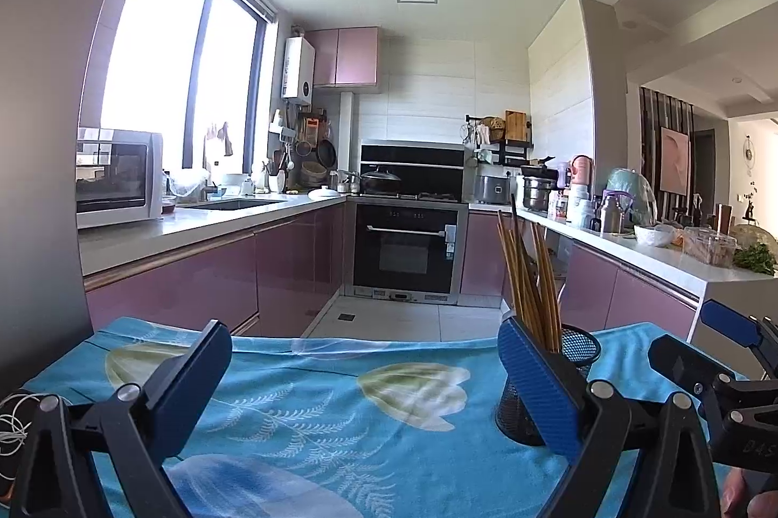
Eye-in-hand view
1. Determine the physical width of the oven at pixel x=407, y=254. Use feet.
~2.7 feet
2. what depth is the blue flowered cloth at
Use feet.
~0.8 feet
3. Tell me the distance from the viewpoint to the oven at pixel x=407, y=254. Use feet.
~8.2 feet
